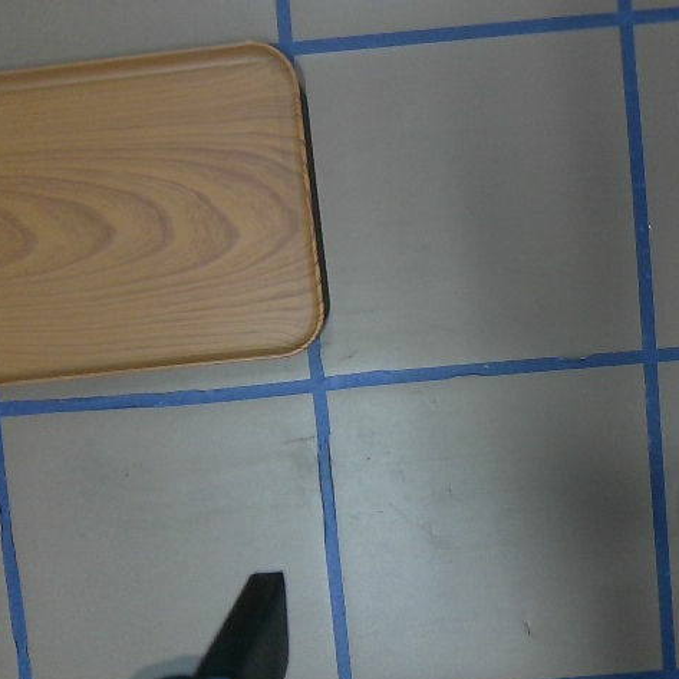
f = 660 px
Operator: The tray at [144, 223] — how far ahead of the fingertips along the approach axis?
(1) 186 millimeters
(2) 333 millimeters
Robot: 2
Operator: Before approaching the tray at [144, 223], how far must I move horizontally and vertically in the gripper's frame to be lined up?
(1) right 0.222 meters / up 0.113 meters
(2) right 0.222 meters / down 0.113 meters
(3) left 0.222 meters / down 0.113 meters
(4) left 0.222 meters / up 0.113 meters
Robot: 4
